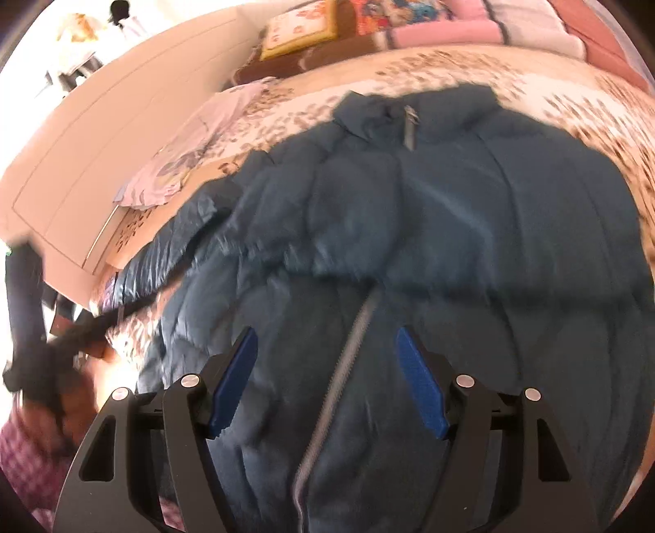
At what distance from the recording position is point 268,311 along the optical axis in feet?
0.645

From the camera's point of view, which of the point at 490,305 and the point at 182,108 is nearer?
the point at 490,305

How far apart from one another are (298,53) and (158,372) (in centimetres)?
110.6

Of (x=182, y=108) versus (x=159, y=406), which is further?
(x=182, y=108)

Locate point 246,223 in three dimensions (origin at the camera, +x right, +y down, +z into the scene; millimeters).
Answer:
(-83, -46, 246)

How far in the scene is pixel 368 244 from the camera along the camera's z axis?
196mm

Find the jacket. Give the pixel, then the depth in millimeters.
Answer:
[511, 245], 140 millimeters

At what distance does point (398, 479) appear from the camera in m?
0.101

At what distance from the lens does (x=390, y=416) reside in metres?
0.124

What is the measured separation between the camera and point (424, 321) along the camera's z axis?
15.5 cm

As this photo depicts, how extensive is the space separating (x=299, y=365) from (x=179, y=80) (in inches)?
49.75

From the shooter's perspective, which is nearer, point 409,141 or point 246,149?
point 409,141

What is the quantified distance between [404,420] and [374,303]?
8.7cm

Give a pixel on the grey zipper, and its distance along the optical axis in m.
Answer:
(348, 356), 0.160 m

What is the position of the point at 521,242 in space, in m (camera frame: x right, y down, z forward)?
(0.134, -0.018, 0.136)

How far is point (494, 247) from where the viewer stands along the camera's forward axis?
147 mm

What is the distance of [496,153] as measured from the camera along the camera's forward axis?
0.594ft

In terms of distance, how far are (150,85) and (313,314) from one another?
117.4 cm

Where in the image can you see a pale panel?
(102, 143)

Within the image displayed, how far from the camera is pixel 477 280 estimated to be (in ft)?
0.499
